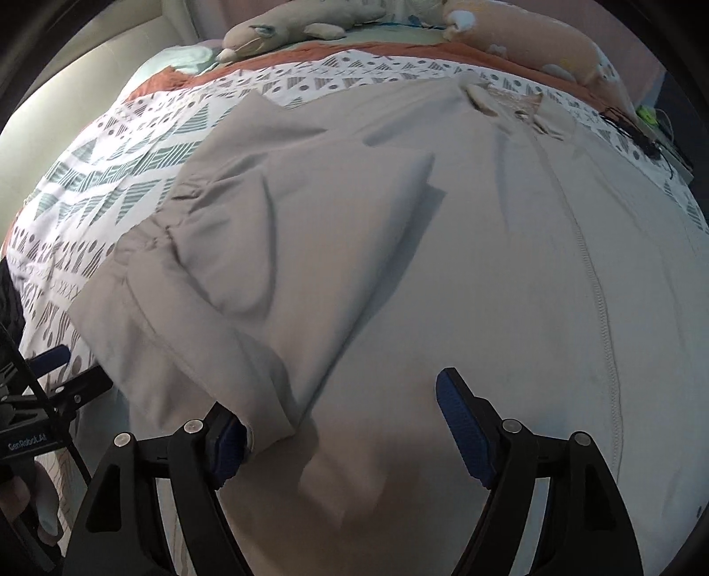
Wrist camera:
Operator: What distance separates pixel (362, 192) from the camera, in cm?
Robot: about 19.1 centimeters
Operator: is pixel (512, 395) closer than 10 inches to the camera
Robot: yes
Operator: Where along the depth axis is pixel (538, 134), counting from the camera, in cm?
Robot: about 25.7 centimeters
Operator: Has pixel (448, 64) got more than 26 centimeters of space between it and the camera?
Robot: yes
